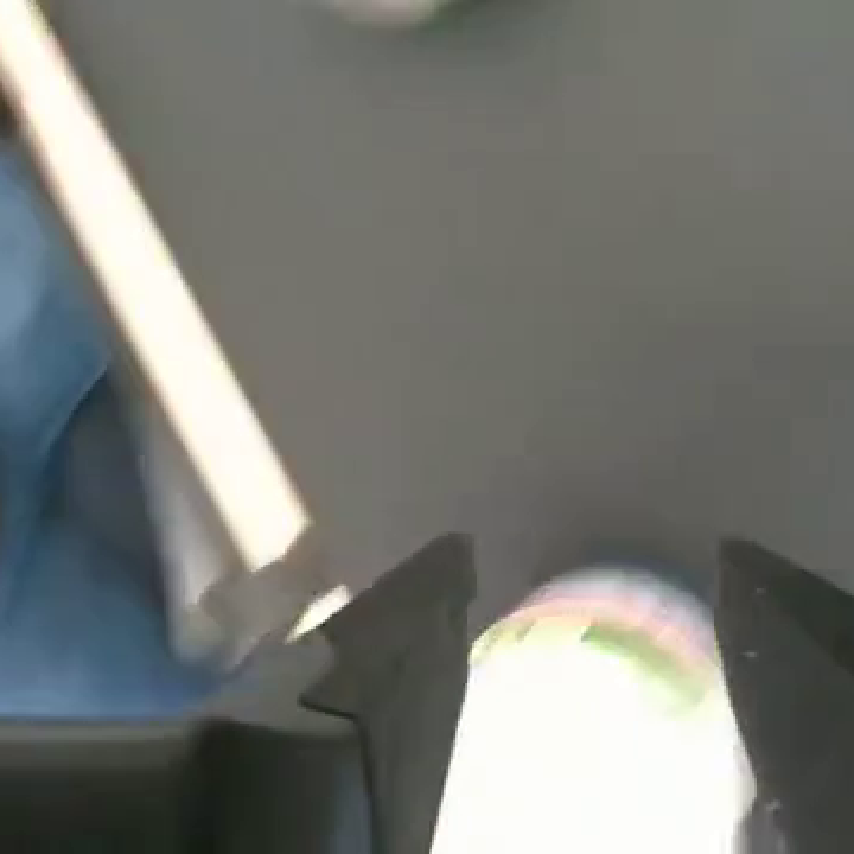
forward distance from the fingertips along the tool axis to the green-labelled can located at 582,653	55 mm.
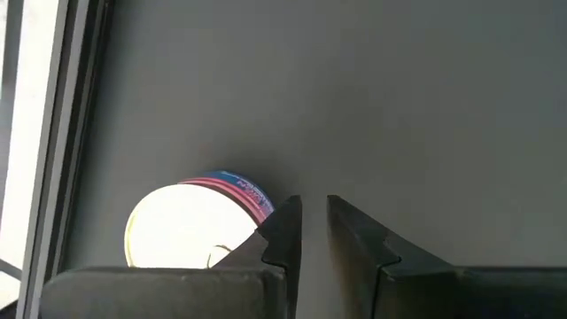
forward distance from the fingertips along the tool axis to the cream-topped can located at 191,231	35 mm.
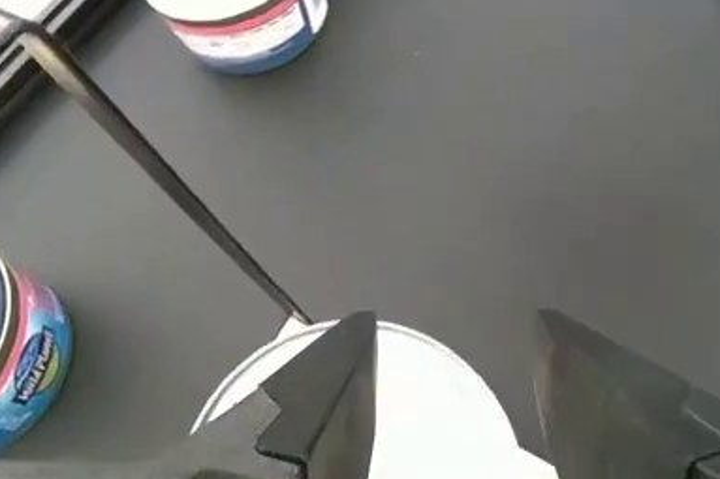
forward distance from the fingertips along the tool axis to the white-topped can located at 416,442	10 mm.
